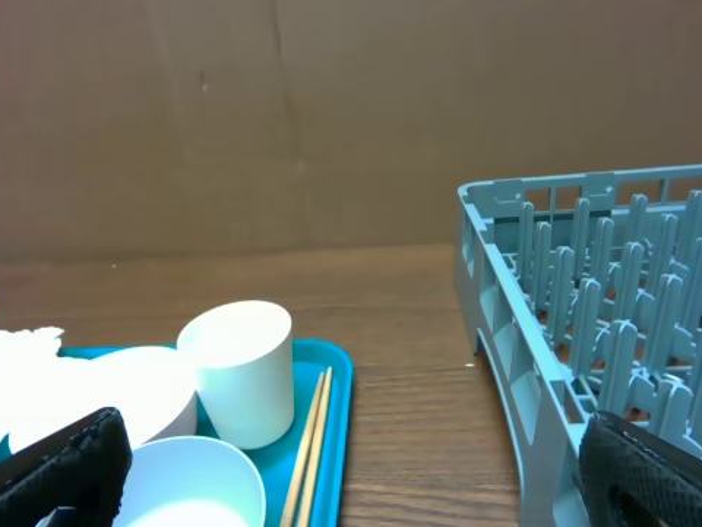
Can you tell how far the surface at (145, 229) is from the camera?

67.2 centimetres.

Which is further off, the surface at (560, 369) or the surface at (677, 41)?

The surface at (677, 41).

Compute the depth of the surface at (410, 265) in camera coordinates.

57.5 centimetres.

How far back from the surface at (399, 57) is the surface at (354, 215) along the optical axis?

8.9 centimetres.

